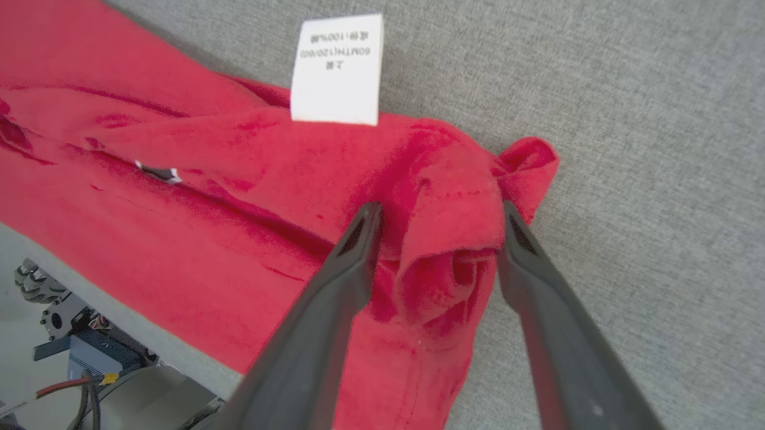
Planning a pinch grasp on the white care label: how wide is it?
27 millimetres

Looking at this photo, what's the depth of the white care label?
99 millimetres

